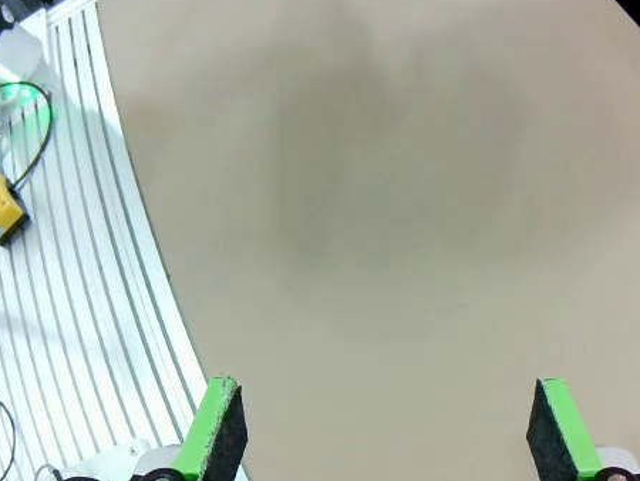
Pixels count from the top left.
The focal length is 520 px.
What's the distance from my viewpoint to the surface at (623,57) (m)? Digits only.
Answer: 0.491
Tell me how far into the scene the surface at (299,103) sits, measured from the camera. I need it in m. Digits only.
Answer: 0.521
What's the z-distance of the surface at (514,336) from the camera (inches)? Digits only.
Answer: 16.4
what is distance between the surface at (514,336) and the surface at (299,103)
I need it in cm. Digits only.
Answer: 31.0
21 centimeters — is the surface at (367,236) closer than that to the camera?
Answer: No
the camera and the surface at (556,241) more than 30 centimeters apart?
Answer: Yes
